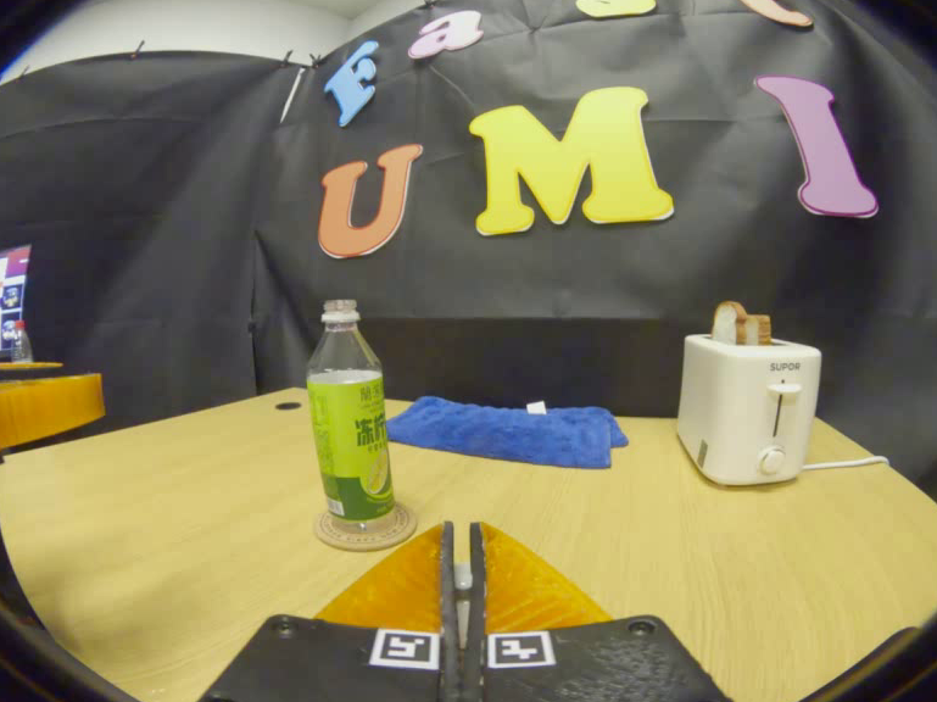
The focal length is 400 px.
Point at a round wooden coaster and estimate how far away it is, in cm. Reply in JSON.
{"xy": [347, 540], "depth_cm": 29.6}
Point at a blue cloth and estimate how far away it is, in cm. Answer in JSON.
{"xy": [564, 436], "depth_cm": 53.1}
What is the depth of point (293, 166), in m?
1.081
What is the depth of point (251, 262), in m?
1.204
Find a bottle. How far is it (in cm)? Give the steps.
Position in the image: (342, 367)
Opposite edges: (312, 420), (385, 413)
Size in pixels = sqrt((385 - 312)**2 + (420 - 413)**2) = 73 px
True size ~ 5.5 cm
Depth = focal length * true size / size in pixels = 400 * 5.5 / 73 = 30.1 cm
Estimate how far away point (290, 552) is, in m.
0.279
